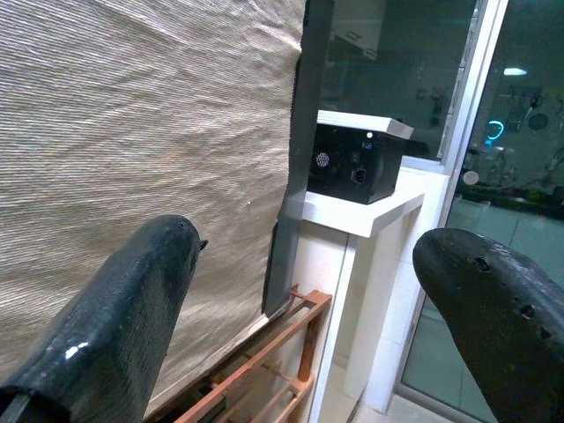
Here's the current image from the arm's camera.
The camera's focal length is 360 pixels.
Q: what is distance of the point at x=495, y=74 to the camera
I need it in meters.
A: 0.983 meters, roughly.
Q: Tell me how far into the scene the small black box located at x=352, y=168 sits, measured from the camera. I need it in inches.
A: About 26.6 inches from the camera.
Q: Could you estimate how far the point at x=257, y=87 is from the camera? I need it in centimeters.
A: It's about 32.6 centimeters away.
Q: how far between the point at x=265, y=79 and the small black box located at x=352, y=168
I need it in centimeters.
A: Roughly 37.6 centimeters.
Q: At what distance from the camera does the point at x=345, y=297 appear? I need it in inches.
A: Depth: 24.7 inches.
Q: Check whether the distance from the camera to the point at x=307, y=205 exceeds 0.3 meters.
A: yes
